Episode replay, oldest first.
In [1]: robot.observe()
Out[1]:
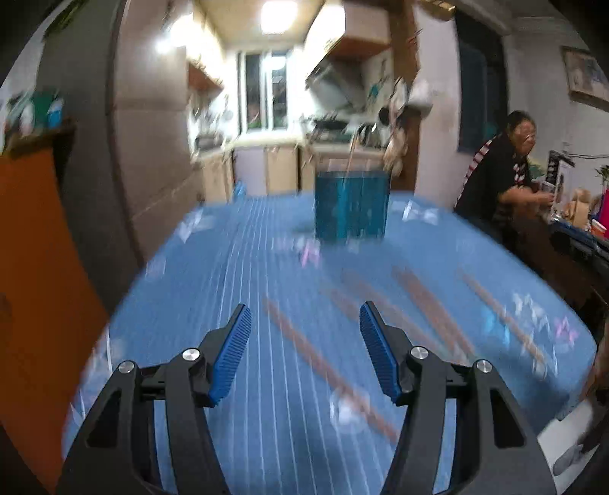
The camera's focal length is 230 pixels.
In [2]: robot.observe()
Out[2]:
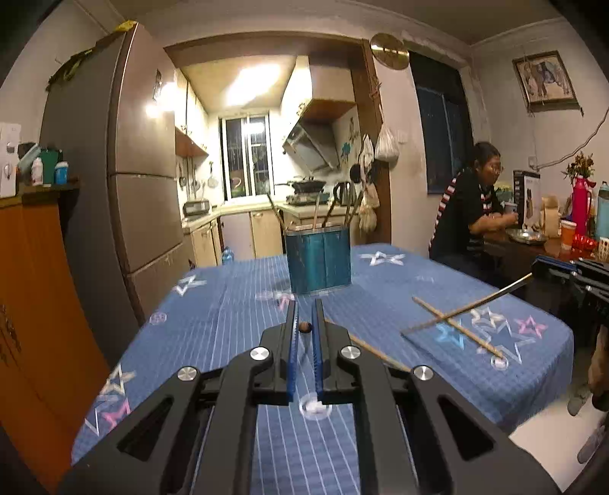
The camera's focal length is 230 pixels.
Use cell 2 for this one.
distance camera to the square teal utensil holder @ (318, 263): 505 millimeters
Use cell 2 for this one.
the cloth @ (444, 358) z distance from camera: 254 millimeters
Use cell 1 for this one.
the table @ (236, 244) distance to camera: 447 millimeters
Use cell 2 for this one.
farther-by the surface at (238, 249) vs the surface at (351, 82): 1566 millimeters
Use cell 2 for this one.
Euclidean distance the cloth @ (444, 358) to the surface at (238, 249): 3029 millimeters
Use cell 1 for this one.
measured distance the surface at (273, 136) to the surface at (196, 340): 3234 millimeters
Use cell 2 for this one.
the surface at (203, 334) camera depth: 376 millimeters
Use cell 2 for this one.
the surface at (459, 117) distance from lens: 1605 millimeters
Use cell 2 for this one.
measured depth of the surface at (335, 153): 2229 millimeters
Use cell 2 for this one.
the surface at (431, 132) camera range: 1526 millimeters
